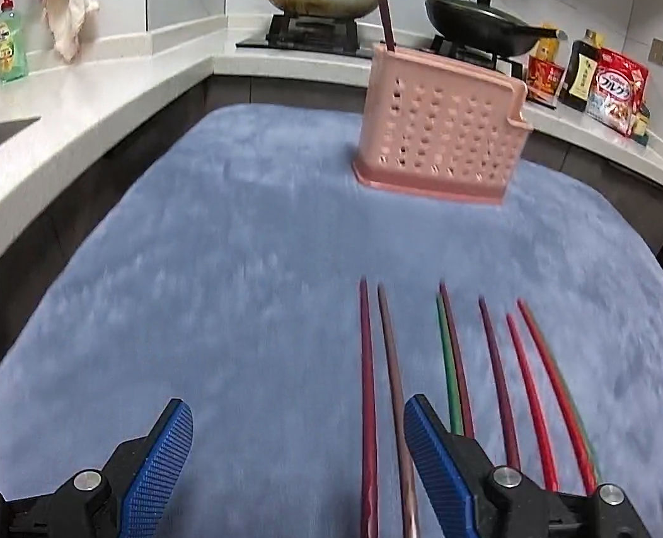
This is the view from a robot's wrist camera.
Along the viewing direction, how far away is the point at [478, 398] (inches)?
The camera is 8.8 in from the point at [478, 398].

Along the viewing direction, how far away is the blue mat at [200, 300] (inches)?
The camera is 9.9 in from the blue mat at [200, 300].

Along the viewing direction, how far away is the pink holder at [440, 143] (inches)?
The camera is 15.0 in from the pink holder at [440, 143].

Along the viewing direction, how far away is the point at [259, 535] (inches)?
The camera is 5.7 in from the point at [259, 535].

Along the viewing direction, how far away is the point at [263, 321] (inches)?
The camera is 9.7 in from the point at [263, 321].

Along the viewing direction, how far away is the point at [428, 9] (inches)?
The camera is 33.5 in from the point at [428, 9].

